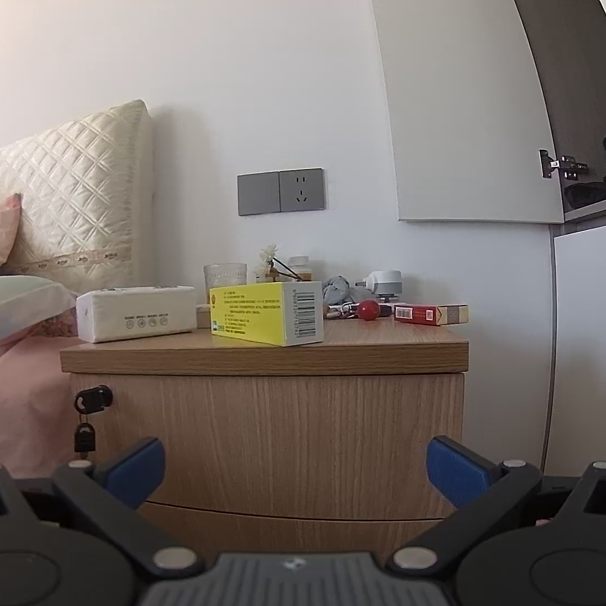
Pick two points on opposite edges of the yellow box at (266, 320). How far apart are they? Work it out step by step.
True span ~ 5.1 cm
Endpoints: (265, 283), (268, 344)
Span in the image = sqrt((268 - 265)**2 + (344 - 283)**2) = 61 px
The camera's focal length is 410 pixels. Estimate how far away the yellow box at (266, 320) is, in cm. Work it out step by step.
Depth = focal length * true span / span in the image = 410 * 5.1 / 61 = 34.3 cm
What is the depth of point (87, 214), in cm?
68.0
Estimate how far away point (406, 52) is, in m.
0.656
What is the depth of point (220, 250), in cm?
79.2
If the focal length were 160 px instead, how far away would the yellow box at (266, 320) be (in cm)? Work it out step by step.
Depth = focal length * true span / span in the image = 160 * 5.1 / 61 = 13.4 cm
